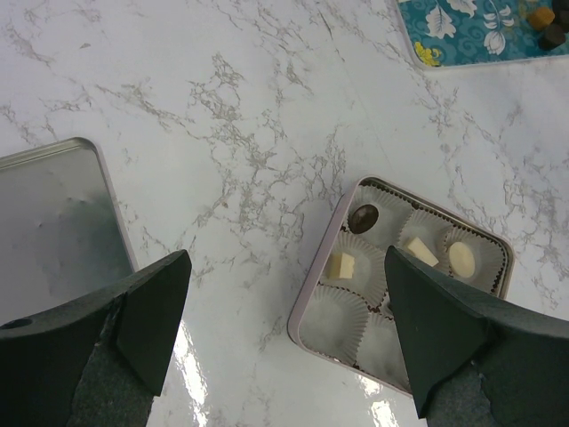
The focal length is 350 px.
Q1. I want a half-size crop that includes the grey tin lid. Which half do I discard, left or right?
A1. right

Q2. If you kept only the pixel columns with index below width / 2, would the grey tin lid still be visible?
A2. yes

